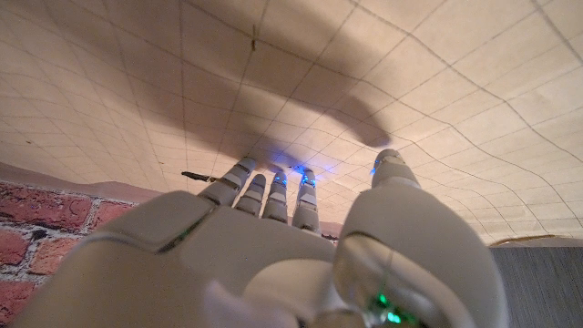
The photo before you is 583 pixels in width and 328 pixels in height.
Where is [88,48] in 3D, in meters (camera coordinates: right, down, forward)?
(-0.084, -0.046, 0.082)

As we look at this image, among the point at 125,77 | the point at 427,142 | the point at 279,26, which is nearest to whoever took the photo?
the point at 279,26

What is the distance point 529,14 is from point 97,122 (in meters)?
0.205

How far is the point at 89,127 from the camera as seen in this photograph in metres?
0.131

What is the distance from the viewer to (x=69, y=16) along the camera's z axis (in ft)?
0.236

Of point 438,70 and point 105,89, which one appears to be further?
point 105,89

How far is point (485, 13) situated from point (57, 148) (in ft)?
0.879

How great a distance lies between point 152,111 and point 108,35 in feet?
0.137

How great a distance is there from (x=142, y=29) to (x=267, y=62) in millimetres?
46

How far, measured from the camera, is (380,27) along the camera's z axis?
68 millimetres

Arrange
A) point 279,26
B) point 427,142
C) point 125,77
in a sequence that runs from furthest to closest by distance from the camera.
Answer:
point 427,142 → point 125,77 → point 279,26

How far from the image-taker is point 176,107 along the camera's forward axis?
0.357 ft

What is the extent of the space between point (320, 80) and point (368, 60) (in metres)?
0.020

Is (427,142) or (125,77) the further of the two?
(427,142)

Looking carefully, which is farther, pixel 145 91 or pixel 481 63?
pixel 145 91

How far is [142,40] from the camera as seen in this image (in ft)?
0.254

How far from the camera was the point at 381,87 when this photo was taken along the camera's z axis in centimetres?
8.8

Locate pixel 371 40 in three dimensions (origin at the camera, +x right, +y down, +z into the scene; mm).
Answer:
(27, -43, 71)

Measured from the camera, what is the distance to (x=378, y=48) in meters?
0.074

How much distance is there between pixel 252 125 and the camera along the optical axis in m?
0.117

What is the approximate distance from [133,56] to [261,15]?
0.192 feet

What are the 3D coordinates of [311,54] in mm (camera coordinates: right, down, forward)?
(6, -41, 77)

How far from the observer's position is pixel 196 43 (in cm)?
7.7
